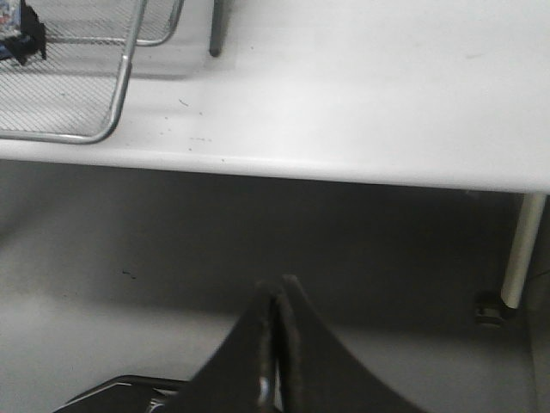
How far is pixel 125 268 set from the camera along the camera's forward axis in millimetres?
1124

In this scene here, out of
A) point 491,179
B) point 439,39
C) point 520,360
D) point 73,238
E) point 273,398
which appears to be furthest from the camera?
point 73,238

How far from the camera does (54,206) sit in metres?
1.20

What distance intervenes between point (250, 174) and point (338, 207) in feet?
2.57

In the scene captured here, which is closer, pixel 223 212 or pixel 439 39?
pixel 439 39

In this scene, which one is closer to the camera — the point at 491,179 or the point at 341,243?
the point at 491,179

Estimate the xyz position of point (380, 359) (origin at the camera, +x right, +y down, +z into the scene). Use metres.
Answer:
(0.253, 0.381, 1.000)

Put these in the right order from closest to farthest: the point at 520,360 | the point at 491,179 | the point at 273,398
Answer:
the point at 273,398 < the point at 491,179 < the point at 520,360

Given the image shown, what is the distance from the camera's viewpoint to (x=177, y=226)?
115.1 centimetres

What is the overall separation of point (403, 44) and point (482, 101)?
9.0 centimetres

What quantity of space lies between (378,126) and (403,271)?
0.78 meters

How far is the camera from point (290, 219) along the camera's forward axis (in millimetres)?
1133

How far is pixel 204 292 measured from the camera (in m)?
1.09

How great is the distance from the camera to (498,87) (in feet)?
1.25

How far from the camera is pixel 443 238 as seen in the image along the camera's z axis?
1.09 meters

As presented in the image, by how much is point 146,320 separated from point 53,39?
0.84m

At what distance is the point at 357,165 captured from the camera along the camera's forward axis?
36.5cm

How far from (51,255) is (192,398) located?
1.24 m

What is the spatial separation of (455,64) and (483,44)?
0.118 feet

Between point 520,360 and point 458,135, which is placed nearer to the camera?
point 458,135

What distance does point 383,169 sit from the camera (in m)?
0.36

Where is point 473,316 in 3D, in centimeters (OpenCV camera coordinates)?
(48.0, 28.5, 101.7)

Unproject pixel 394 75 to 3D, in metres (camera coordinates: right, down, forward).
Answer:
(0.113, -0.112, 0.394)
